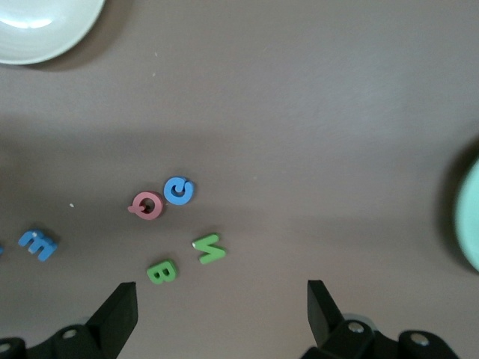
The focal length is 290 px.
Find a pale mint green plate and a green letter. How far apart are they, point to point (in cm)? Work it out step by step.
Pale mint green plate: pixel (468, 197), depth ≈ 31.6 cm
Green letter: pixel (203, 244), depth ≈ 33.7 cm
Offset in the image plane ≈ 29.9 cm
Depth offset = 33.7 − 31.6 = 2.1 cm
Straight-line distance = √(offset in the image plane² + depth offset²) = √(29.9² + 2.1²) = 30.0 cm
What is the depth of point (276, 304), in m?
0.36
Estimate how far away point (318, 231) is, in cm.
34.1
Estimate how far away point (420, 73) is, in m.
0.31
